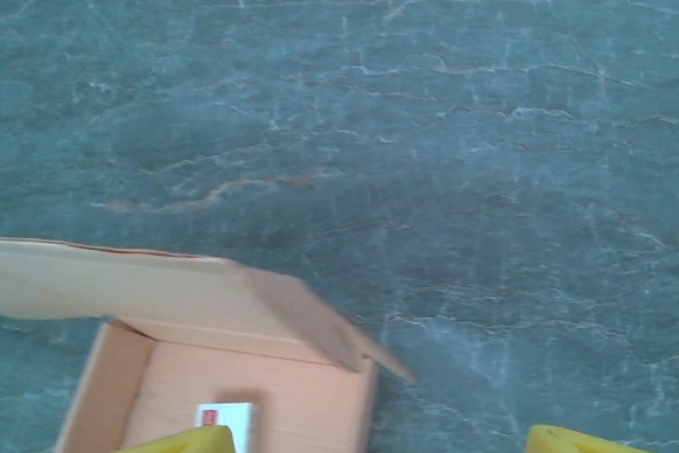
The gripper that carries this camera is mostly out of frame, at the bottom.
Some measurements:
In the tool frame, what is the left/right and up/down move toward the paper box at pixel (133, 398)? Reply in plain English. The in-plane displacement from the gripper axis to the paper box at pixel (133, 398) amounts to 0.149 metres to the left and 0.115 metres down.
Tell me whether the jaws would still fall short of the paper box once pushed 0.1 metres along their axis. Yes.
